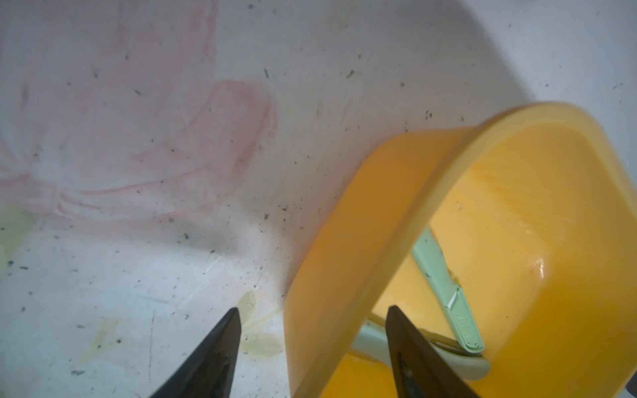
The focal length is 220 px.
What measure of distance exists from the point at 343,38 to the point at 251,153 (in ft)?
0.219

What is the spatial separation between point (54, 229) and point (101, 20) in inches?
3.12

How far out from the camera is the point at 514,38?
0.437ft

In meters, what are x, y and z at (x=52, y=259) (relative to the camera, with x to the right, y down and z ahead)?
(-0.111, 0.026, 0.094)

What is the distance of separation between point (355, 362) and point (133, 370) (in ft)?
0.434

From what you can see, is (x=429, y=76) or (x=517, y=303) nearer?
(x=429, y=76)

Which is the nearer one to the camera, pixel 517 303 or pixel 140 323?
pixel 140 323

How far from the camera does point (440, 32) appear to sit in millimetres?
118

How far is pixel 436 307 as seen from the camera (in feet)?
0.564

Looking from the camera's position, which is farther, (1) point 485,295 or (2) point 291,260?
(1) point 485,295

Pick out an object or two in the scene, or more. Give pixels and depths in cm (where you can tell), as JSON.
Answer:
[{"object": "storage box", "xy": [345, 224]}, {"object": "fruit knife", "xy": [445, 293], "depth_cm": 15.8}, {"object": "bare desk", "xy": [154, 241], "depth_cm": 10.4}]

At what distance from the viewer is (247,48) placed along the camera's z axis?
0.095 metres

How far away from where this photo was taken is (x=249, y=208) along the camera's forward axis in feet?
0.371

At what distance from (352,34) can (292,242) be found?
0.103 meters

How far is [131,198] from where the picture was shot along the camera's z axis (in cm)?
9.7

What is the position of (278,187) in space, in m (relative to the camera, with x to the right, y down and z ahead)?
(-0.018, -0.003, 0.115)

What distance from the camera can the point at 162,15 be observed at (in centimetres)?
8.4

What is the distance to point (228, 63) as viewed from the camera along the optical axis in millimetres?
95
